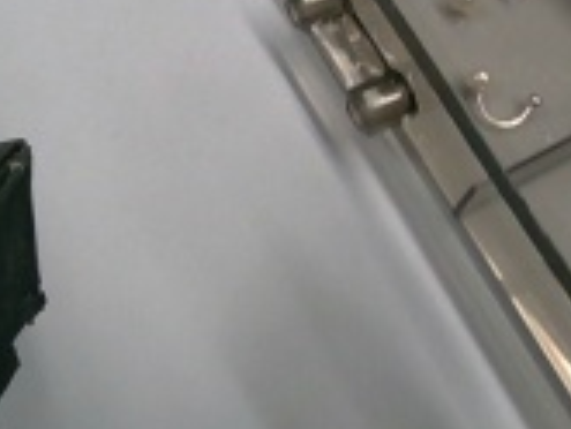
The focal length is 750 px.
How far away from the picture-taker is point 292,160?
157 mm

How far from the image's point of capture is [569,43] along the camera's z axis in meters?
0.17

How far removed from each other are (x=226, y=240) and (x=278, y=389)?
30 millimetres

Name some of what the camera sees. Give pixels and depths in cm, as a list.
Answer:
- small silver two-knob handle [351, 50]: 14.7 cm

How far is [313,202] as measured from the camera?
15.4cm

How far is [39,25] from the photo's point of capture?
16.3 cm

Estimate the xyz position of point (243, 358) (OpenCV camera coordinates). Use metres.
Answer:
(-0.008, 0.027, 0.146)

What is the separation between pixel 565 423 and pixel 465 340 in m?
0.02

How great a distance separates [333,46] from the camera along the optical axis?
5.81 inches

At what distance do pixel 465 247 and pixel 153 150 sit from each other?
0.217ft

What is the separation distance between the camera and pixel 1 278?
0.08 m

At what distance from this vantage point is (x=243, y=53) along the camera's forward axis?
0.535 ft

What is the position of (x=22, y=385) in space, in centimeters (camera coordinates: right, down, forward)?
(-4.9, 3.2, 14.3)

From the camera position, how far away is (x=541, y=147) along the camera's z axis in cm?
15.9

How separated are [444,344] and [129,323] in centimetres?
6.0
